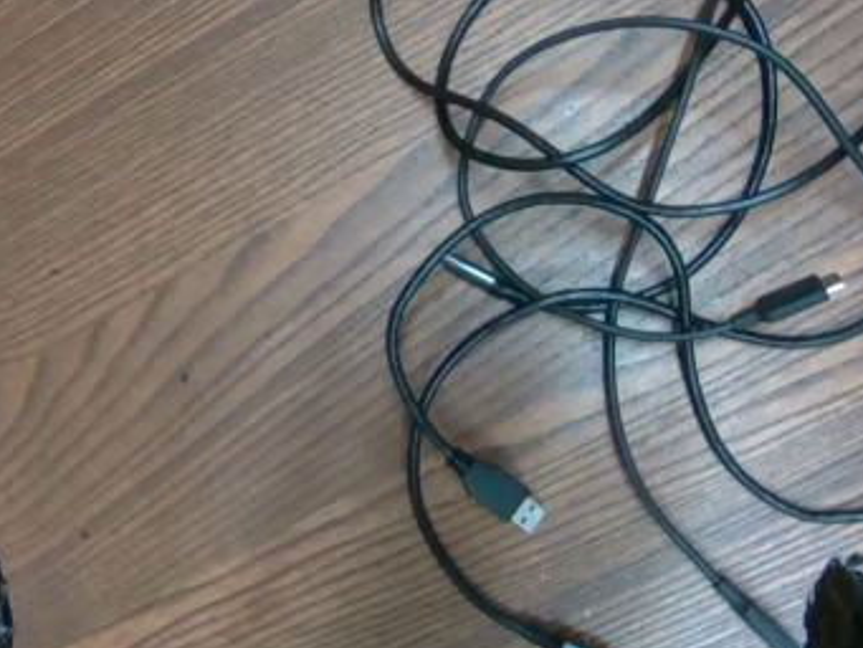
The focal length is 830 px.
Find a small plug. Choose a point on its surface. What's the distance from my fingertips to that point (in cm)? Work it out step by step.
Where the fingertips would meet: at (411, 603), depth ≈ 9.5 cm
Small plug: at (499, 489), depth ≈ 33.0 cm
Forward = object depth − fingertip depth = 33.0 − 9.5 = 23.5 cm
Right of the fingertips ≈ 3.3 cm
Down from the fingertips ≈ 3.7 cm
Distance = √(forward² + right² + down²) = √(23.5² + 3.3² + 3.7²) = 24.0 cm
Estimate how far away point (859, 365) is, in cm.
32.2
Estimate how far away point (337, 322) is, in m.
0.35
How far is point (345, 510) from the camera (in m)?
0.35
